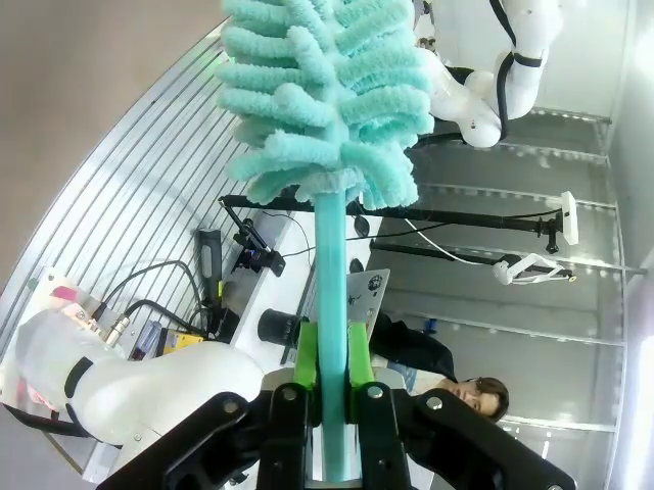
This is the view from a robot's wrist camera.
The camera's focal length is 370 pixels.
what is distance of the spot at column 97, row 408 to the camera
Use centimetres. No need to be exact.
Approximately 34 centimetres.

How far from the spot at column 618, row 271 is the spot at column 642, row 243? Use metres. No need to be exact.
That's roughly 0.34 metres.

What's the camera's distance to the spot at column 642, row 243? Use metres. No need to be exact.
2.40 metres, roughly.

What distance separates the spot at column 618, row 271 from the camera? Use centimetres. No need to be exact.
That's 260 centimetres.

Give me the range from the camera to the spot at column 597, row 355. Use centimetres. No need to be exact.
It's 238 centimetres away.

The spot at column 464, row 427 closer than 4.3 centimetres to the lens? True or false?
false

